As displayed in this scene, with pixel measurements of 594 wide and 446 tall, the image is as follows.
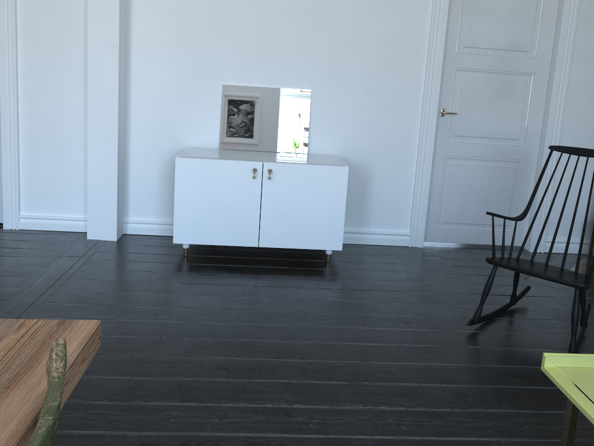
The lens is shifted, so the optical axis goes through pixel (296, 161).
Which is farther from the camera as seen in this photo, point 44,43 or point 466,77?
point 466,77

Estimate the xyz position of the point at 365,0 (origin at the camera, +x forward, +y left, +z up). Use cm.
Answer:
(396, -53, 125)

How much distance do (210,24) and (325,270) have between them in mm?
2039

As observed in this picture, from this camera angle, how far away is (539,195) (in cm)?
425

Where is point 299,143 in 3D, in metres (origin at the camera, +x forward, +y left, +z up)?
(4.05, -0.02, 0.15)

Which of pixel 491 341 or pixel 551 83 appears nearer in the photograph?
pixel 491 341

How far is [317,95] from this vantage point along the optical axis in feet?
13.3

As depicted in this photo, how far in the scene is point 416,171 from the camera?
4172 mm

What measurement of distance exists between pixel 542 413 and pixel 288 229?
1.93 meters

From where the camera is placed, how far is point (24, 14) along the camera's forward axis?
12.6 ft

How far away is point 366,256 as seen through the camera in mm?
3936

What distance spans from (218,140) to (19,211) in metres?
1.67

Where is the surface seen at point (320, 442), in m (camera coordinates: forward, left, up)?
(1.86, -0.09, -1.02)

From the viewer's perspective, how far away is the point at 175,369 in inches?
89.2

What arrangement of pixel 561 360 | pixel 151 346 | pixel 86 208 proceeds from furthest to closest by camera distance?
pixel 561 360, pixel 86 208, pixel 151 346

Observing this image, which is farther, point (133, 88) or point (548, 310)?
point (133, 88)

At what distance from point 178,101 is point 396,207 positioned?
1959 millimetres

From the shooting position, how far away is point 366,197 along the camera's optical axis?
420cm

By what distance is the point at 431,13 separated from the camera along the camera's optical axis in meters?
4.00

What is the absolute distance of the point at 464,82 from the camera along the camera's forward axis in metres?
4.15

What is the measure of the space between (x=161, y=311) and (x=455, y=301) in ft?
5.85

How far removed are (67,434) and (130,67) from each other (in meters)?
2.74

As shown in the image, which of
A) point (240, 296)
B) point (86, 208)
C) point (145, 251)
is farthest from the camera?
point (86, 208)
